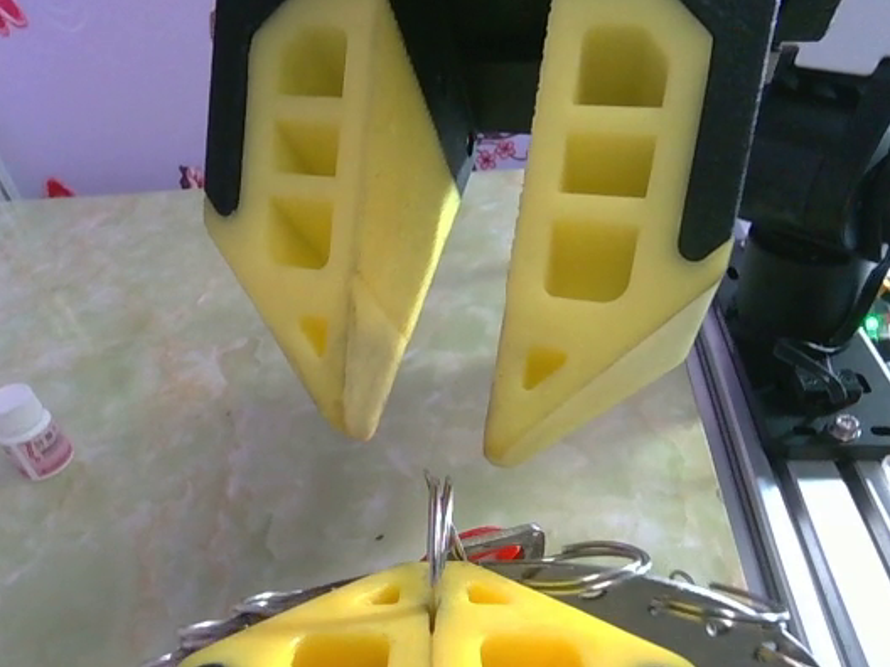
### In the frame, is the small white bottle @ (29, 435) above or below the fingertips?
The small white bottle @ (29, 435) appears above the fingertips in the frame.

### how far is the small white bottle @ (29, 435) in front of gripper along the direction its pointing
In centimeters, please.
The small white bottle @ (29, 435): 21.4 centimeters.

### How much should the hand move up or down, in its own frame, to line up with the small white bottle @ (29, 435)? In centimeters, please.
It's 14.1 centimeters down.

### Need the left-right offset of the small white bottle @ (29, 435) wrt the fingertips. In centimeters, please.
21.8 centimeters left, approximately.

